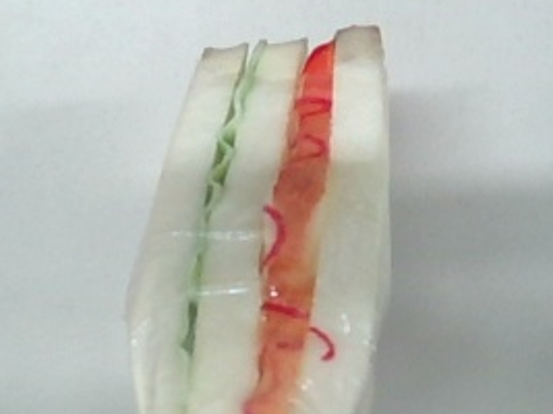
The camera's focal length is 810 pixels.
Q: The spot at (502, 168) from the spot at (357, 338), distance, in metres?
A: 0.181
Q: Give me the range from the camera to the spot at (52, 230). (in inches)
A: 12.1
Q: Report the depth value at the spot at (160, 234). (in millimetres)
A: 153
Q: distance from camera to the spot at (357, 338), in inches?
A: 5.4
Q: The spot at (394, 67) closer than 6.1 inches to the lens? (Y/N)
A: N
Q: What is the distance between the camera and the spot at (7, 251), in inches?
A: 12.2
